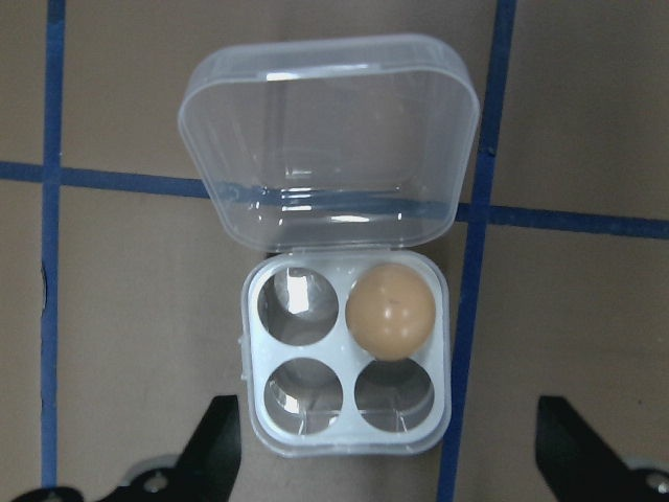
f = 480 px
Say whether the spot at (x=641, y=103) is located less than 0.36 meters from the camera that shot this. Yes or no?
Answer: yes
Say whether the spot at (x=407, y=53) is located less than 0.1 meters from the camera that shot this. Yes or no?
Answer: no
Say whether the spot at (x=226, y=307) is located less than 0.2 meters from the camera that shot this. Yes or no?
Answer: no
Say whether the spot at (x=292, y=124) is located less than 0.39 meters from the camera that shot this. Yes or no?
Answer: yes
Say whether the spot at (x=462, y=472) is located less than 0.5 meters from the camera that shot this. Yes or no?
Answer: yes
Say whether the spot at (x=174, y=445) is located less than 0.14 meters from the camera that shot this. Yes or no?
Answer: no
